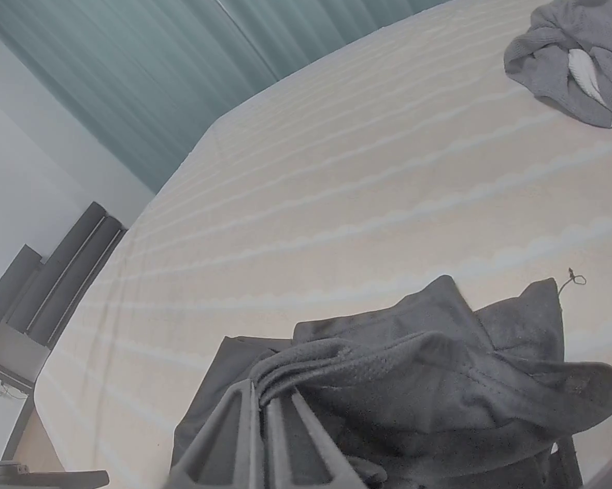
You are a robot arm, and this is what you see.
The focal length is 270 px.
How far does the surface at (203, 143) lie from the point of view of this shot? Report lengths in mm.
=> 1072 millimetres
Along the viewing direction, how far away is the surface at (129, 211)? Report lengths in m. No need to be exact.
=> 2.08 metres
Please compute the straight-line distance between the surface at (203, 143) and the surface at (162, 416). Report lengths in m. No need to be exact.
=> 1.09 metres
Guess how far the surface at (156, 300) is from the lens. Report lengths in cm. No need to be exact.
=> 41 centimetres
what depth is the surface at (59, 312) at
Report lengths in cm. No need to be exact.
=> 141 centimetres
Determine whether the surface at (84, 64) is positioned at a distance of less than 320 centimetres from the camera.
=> yes
